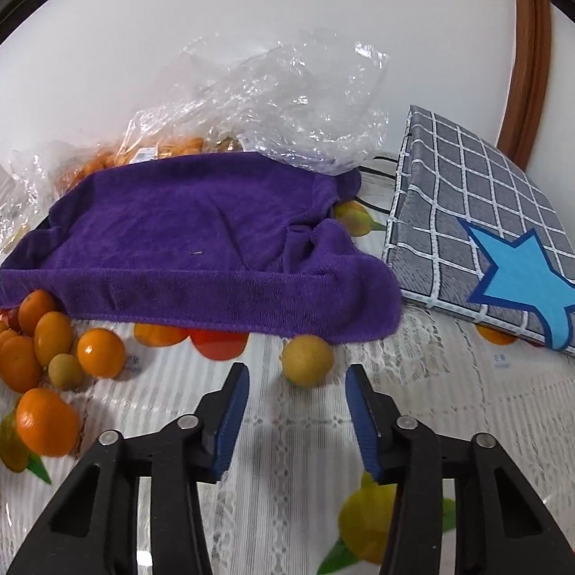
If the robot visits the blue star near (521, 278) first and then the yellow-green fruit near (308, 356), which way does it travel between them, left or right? left
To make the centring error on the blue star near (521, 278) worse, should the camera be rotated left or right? left
